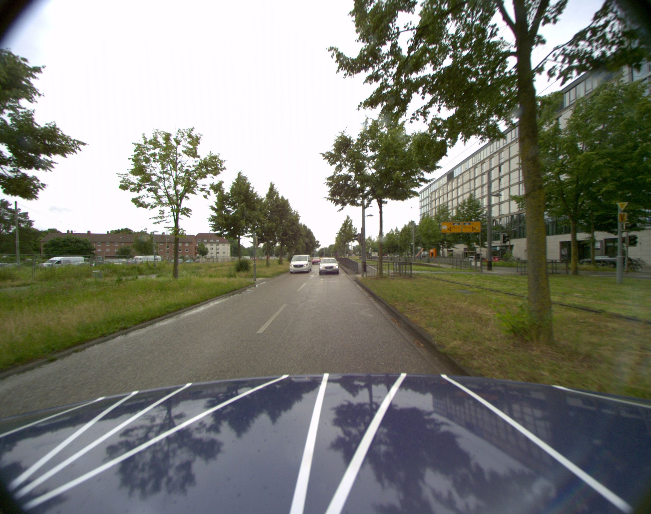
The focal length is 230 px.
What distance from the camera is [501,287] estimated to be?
1022cm

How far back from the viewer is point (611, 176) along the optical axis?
10893 mm

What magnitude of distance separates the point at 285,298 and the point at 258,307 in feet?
5.77

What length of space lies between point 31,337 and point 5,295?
857 cm

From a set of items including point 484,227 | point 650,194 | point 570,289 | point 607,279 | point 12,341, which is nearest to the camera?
point 12,341

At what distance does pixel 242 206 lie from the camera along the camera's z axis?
20.2 m

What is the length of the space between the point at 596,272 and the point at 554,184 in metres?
14.4

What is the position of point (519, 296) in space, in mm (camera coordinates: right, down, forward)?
(6790, 1289, 8050)

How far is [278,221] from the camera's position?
3166 cm

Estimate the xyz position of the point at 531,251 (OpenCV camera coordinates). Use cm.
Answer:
(287, -11, 320)

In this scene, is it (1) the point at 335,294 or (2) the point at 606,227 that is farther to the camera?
(2) the point at 606,227

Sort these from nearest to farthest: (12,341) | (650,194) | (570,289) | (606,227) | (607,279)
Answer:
1. (12,341)
2. (570,289)
3. (650,194)
4. (607,279)
5. (606,227)

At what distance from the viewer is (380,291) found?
31.1ft

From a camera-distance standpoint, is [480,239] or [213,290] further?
[480,239]

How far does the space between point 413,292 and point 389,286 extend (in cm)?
170

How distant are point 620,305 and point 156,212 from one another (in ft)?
67.6

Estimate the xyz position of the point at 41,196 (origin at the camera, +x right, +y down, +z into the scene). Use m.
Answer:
(-7.54, -1.66, 6.03)

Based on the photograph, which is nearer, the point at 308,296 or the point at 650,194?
the point at 308,296

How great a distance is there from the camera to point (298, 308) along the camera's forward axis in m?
7.50

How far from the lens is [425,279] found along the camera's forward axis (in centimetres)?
1447

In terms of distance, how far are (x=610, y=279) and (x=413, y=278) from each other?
33.2 feet

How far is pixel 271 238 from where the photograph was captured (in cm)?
3271

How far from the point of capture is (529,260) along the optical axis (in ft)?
10.5
